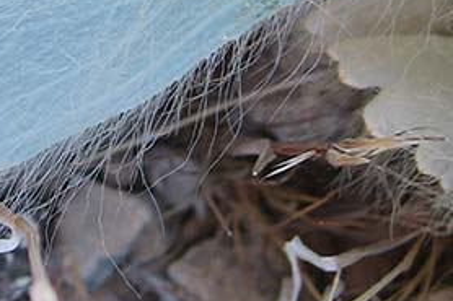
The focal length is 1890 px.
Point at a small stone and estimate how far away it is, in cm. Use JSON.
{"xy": [228, 280], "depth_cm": 19.8}
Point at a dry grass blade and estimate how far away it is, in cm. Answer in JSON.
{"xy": [329, 262], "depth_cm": 19.0}
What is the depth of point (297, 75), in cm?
19.5
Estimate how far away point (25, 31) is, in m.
0.165
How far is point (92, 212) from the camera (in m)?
0.197
